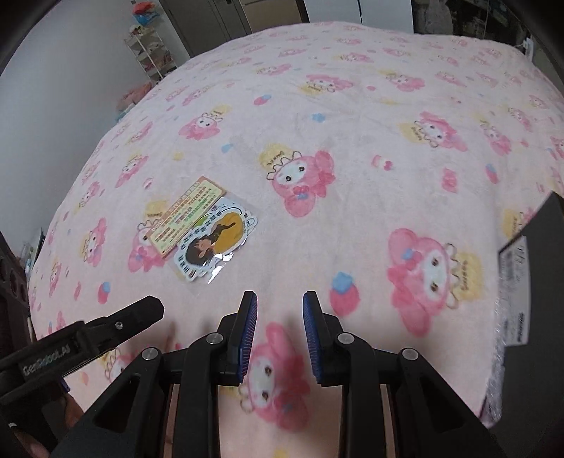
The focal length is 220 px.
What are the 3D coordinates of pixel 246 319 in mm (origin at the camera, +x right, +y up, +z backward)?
(-15, -36, -94)

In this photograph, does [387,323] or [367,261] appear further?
[367,261]

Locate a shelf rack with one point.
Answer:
[151, 52]

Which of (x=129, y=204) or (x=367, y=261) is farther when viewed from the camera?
(x=129, y=204)

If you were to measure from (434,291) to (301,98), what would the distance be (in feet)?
1.018

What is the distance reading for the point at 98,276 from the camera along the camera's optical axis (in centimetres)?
23.2

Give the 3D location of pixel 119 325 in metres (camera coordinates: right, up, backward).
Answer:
(-0.096, -0.051, -0.097)

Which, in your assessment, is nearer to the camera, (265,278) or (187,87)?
(265,278)

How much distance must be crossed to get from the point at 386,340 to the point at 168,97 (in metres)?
0.727

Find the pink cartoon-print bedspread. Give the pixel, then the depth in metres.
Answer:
(353, 123), 0.237 metres

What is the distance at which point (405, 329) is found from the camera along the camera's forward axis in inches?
5.33

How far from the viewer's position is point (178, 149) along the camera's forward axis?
30.4 cm

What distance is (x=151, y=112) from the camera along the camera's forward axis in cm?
46.3

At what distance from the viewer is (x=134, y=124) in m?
0.469

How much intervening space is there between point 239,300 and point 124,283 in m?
0.159

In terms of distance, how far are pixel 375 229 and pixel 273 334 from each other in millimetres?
124

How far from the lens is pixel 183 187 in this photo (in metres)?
0.260

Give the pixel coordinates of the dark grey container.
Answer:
[535, 281]

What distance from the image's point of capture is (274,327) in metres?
0.166

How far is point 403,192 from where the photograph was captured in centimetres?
18.3
